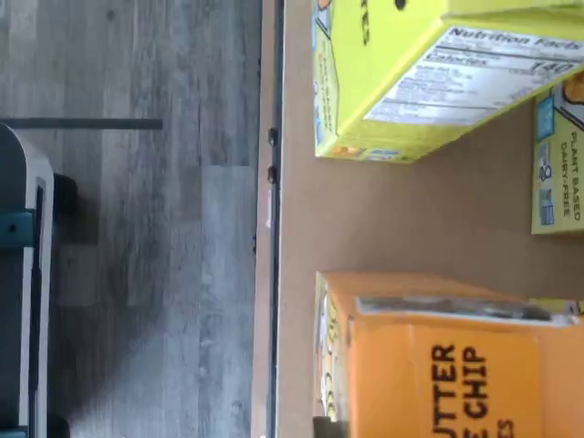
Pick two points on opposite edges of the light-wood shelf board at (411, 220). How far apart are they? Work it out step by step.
Physical size ≈ 12.4 cm
Edges: (281, 218), (530, 222)
Size in pixels = sqrt((530 - 281)^2 + (222 - 218)^2) = 249 px
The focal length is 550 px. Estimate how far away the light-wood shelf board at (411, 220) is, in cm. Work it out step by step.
Depth = focal length * physical size / size in pixels = 550 * 12.4 / 249 = 27.4 cm
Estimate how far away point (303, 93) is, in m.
0.271
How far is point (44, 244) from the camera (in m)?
0.689
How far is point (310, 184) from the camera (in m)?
0.268
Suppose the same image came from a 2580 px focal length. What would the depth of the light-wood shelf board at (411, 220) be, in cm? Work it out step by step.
Depth = focal length * physical size / size in pixels = 2580 * 12.4 / 249 = 128.5 cm
